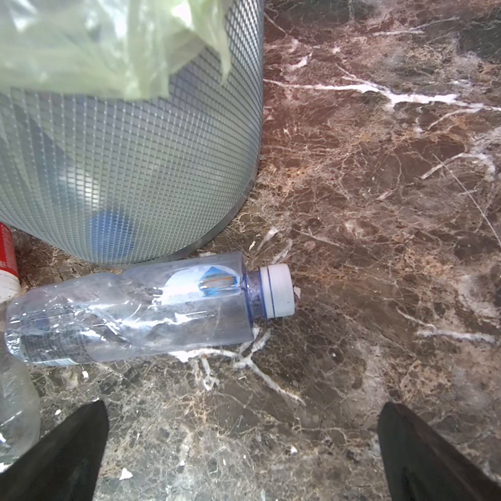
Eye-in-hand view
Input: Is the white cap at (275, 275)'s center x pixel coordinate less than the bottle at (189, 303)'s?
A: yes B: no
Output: B
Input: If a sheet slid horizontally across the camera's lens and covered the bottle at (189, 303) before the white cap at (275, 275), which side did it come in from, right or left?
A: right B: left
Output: B
